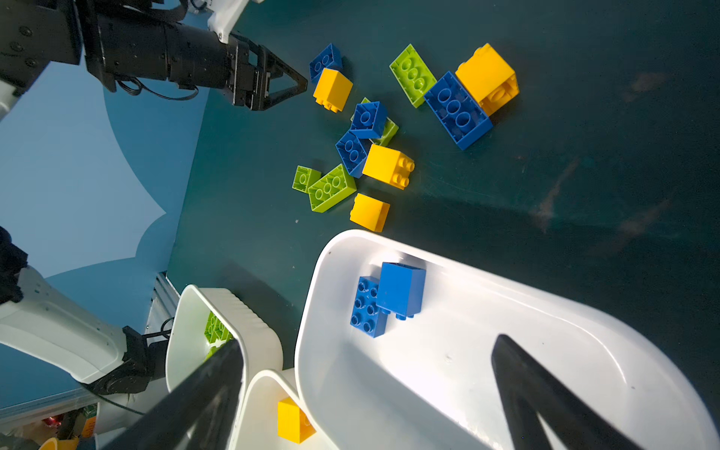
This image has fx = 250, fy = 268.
Looking at this photo, what's the depth of point x=342, y=214? Tell me briefly.

About 12.8 in from the camera.

Looking at this photo, what's the depth of point x=480, y=390? Tell me briefly.

About 8.0 in from the camera.

Looking at this photo, what's the depth of point x=581, y=131? Tell me briefly.

About 7.5 in from the camera.

Looking at this photo, what's the depth of point x=370, y=64? Tell me briefly.

About 13.2 in from the camera.

Looking at this photo, what's the depth of point x=330, y=81? Tell me briefly.

About 13.0 in from the camera.

Looking at this photo, what's the depth of point x=509, y=392? Tell me briefly.

About 3.3 in from the camera.

depth from camera for point x=186, y=276
Tell me briefly.

It's roughly 23.8 in from the lens.

